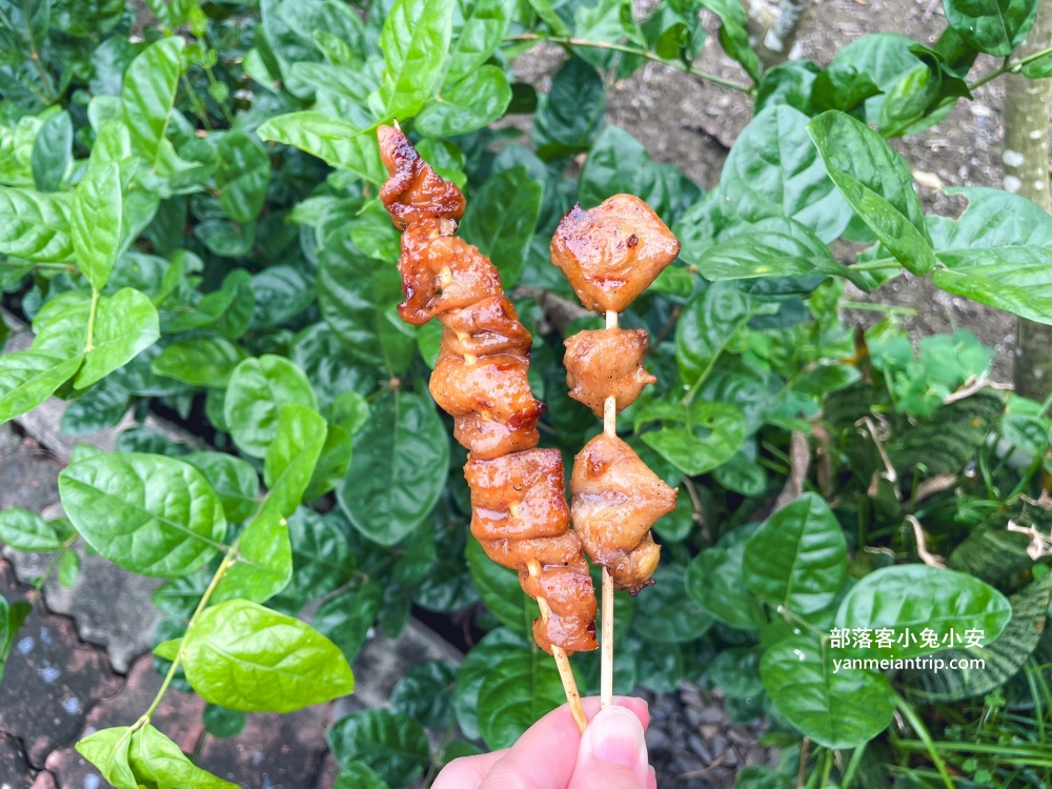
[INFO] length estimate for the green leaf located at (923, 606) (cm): 5
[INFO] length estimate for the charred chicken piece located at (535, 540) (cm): 5
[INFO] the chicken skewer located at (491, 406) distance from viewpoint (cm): 23
